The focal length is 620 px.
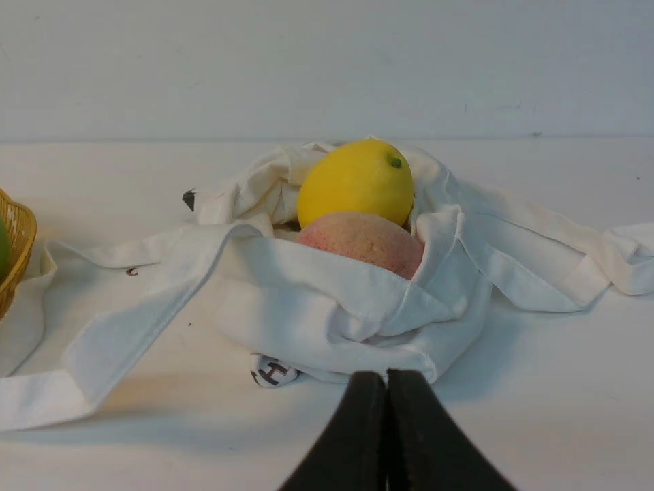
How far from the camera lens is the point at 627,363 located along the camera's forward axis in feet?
1.14

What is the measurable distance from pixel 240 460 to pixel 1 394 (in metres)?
0.12

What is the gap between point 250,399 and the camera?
0.33 metres

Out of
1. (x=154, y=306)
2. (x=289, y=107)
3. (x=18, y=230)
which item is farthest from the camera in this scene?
(x=289, y=107)

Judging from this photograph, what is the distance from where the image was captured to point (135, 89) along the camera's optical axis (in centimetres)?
56.8

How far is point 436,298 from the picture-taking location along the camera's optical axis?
323 mm

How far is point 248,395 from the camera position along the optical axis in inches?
12.99

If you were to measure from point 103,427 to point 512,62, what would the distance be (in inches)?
17.64

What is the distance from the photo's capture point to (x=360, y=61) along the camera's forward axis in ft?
1.81

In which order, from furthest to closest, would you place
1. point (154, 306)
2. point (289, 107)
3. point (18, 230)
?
1. point (289, 107)
2. point (18, 230)
3. point (154, 306)

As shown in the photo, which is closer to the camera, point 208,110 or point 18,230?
point 18,230

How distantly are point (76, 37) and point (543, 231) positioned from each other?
416 mm

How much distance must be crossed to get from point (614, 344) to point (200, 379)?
0.785 ft

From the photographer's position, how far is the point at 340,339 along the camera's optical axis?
31.2cm

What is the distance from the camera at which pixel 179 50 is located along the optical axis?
54.5 cm

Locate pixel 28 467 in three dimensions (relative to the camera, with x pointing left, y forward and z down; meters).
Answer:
(0.138, 0.293, 0.103)

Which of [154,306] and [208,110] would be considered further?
[208,110]

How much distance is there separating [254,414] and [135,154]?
0.33 metres

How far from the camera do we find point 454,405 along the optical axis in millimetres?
319

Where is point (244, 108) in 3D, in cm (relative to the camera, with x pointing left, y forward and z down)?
(7.6, 57.9, -12.7)

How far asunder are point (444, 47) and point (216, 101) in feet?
0.69

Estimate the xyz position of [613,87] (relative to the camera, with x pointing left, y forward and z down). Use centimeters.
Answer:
(-26.7, 56.8, -14.7)

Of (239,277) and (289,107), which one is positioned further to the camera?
(289,107)
